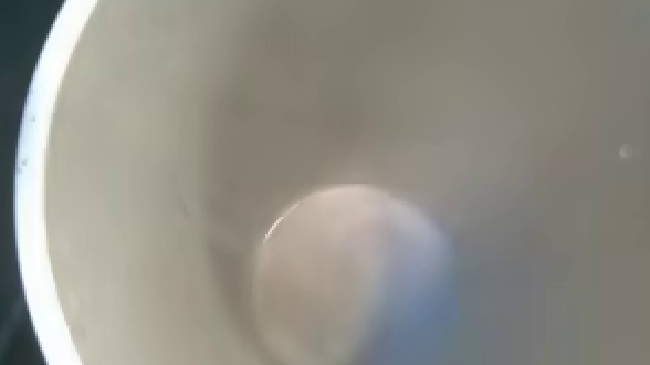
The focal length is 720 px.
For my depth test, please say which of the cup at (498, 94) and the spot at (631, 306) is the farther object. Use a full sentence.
In this photo, of the cup at (498, 94) and the spot at (631, 306), the more distant one is the cup at (498, 94).
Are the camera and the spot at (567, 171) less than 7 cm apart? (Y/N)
N
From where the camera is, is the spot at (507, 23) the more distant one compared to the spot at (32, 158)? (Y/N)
Y
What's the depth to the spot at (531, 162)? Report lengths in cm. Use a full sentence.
The camera sees the spot at (531, 162) at a depth of 11.2 cm.
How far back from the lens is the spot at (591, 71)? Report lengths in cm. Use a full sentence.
The estimated depth of the spot at (591, 71) from the camera is 9.3 cm.
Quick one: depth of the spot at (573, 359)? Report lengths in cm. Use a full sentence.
The camera's distance to the spot at (573, 359) comes out to 9.5 cm.
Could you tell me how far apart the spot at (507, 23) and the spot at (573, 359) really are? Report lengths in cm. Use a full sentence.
From the spot at (507, 23) to the spot at (573, 359) it is 4.6 cm.
